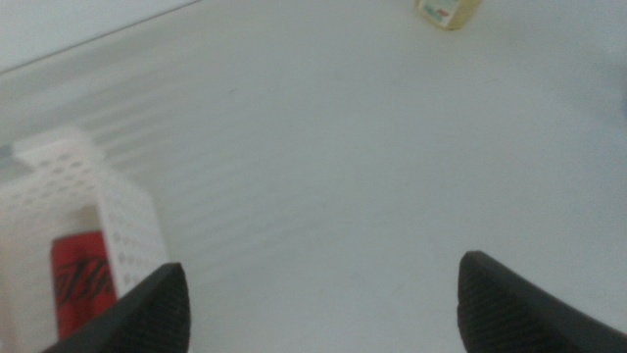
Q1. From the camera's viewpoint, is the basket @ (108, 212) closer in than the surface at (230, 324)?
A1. Yes.

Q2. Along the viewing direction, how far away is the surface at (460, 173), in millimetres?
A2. Close to 442 mm.

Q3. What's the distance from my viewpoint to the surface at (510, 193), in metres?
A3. Estimated at 0.432 m.

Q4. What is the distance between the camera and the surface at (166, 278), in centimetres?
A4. About 10.4 cm.

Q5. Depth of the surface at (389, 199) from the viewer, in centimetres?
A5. Close to 43.9 cm.

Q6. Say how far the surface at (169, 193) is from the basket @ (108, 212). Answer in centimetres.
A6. approx 14.3 cm

